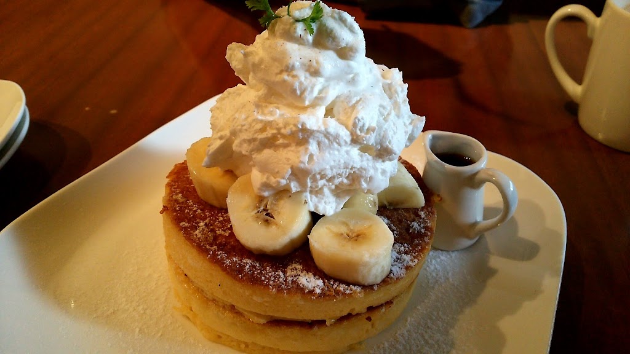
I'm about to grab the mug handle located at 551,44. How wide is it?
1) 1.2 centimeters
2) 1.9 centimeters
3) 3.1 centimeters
3
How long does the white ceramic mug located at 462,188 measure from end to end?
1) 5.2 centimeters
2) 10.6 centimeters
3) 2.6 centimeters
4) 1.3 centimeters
1
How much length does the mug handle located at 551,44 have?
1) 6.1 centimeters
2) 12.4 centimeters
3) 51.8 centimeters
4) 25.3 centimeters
1
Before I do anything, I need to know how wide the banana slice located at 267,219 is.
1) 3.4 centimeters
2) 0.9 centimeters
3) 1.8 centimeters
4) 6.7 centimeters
1
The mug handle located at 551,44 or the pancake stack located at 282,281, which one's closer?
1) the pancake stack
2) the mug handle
1
